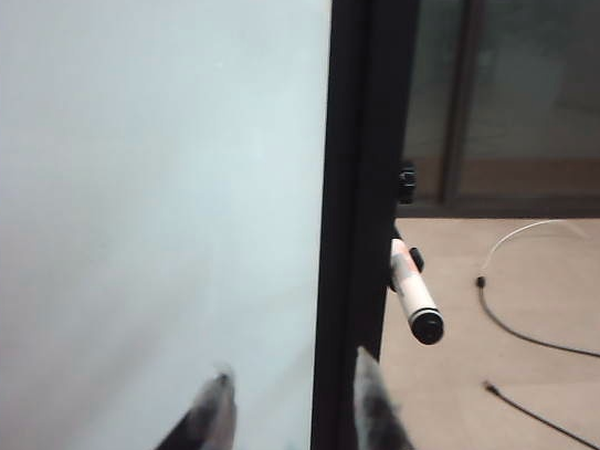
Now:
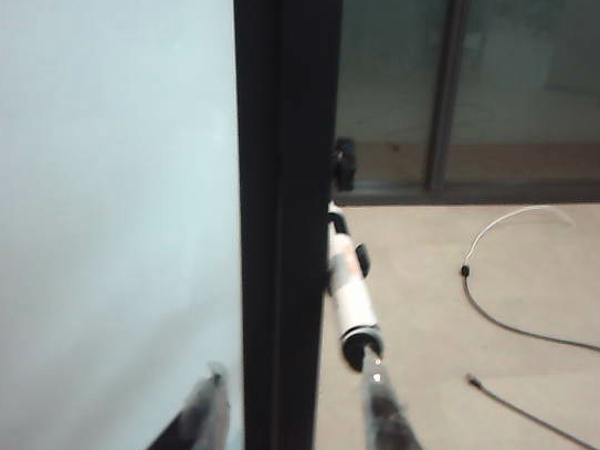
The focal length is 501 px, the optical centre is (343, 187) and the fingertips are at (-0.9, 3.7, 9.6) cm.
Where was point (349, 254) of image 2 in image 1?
[406, 255]
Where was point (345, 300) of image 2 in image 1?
[409, 289]
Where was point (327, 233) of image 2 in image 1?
[391, 236]
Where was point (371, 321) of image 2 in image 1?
[433, 305]
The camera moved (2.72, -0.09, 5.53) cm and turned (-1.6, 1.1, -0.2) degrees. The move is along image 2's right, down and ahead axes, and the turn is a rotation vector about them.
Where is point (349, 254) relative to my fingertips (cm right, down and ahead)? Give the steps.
Same point in image 1: (406, 255)
Lens distortion: small
Corrected for the turn = (406, 255) rotated by (1.6, -1.1, 0.2) degrees = (396, 241)
Disparity in x = 396 - 349 = 47 px
Pixels from centre = 396 - 343 = 53 px
Depth = (focal length * move right - pixels from centre * move ahead) / disparity = (501 * 2.72 - 53 * 5.53) / 47 = (1362.72 - 293.09) / 47 = 1069.63 / 47 = 22.8 cm
Right of the camera = (x - centre x) * depth / focal length = (349 - 343) * 22.8 / 501 = 0.3 cm
Down from the camera = (y - centre y) * depth / focal length = (254 - 187) * 22.8 / 501 = 3.0 cm
Offset = (right, down, depth) - fingertips = (0.3, 3.0, 22.8) - (-0.9, 3.7, 9.6) = (1.2, -0.7, 13.2) cm
If I closed now, would that point be between the fingertips? no
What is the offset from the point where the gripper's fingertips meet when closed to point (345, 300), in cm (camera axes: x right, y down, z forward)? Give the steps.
Same point in image 1: (409, 289)
Lens distortion: small
Corrected for the turn = (409, 289) rotated by (1.6, -1.1, 0.2) degrees = (399, 274)
Disparity in x = 399 - 345 = 54 px
Pixels from centre = 399 - 343 = 56 px
Depth = (focal length * move right - pixels from centre * move ahead) / disparity = (501 * 2.72 - 56 * 5.53) / 54 = (1362.72 - 309.68) / 54 = 1053.04 / 54 = 19.5 cm
Right of the camera = (x - centre x) * depth / focal length = (345 - 343) * 19.5 / 501 = 0.1 cm
Down from the camera = (y - centre y) * depth / focal length = (300 - 187) * 19.5 / 501 = 4.4 cm
Offset = (right, down, depth) - fingertips = (0.1, 4.4, 19.5) - (-0.9, 3.7, 9.6) = (1.0, 0.7, 9.9) cm
If I closed now, would that point be between the fingertips? no
